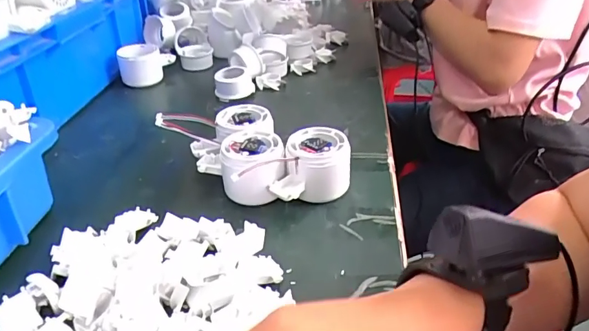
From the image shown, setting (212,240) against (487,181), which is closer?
(212,240)

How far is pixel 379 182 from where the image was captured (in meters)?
0.450

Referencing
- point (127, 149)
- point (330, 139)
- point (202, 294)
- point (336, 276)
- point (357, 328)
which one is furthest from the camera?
point (127, 149)

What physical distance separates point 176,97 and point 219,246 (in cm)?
37.8

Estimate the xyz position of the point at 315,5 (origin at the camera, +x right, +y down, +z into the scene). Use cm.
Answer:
(4.7, -35.6, 101.6)

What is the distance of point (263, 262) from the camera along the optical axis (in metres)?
0.348

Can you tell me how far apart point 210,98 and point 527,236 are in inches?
18.63

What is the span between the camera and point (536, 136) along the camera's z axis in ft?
2.288

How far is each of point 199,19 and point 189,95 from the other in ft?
0.559

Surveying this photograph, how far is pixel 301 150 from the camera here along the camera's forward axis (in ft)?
1.321

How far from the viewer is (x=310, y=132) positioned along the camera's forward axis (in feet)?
1.403

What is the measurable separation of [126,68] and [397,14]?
0.481m

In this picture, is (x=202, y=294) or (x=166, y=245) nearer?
(x=202, y=294)

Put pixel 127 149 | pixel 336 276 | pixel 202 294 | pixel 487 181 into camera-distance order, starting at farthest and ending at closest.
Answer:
pixel 487 181 → pixel 127 149 → pixel 336 276 → pixel 202 294

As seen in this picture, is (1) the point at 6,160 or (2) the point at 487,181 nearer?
(1) the point at 6,160

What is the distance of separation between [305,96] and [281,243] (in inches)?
12.10

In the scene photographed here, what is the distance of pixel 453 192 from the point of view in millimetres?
747

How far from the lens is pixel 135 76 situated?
2.194 feet

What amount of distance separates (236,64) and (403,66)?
4.005 feet

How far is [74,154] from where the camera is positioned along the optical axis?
52.6 cm

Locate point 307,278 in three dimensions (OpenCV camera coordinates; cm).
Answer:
(0.9, 8.5, 34.2)

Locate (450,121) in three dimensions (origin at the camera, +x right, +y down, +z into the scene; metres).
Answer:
(0.273, -0.076, 0.795)

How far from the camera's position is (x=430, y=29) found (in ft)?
2.266
